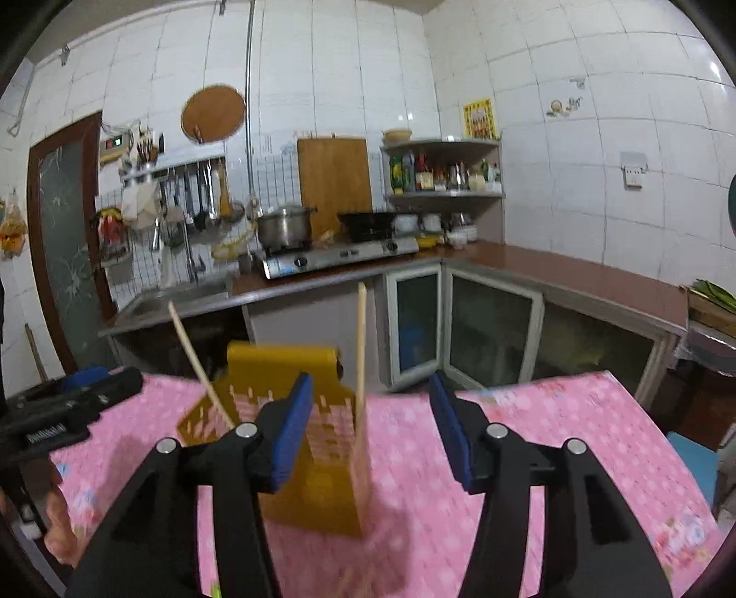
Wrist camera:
The scene depth at the spot at (301, 179) is 57 inches.
The photo places the spot at (278, 225) at a depth of 44 inches.
From where the picture was taken, the spot at (380, 455) is about 12 inches away.
